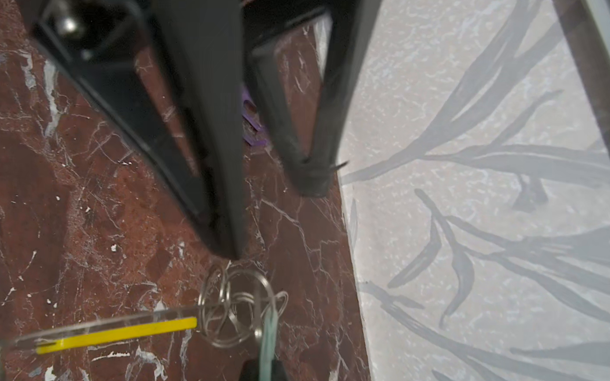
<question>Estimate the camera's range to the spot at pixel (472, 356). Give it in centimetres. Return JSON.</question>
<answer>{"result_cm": 48.1}</answer>
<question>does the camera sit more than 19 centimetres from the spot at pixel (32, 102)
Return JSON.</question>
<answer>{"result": true}</answer>
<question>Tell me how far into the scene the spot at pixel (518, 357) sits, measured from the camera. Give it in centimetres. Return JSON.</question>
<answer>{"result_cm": 45.0}</answer>
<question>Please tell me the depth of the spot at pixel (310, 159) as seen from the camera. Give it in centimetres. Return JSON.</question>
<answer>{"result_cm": 12.0}</answer>
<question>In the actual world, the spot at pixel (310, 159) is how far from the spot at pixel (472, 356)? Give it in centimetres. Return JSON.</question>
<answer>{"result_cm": 50.0}</answer>
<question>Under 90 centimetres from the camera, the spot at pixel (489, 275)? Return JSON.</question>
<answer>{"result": true}</answer>
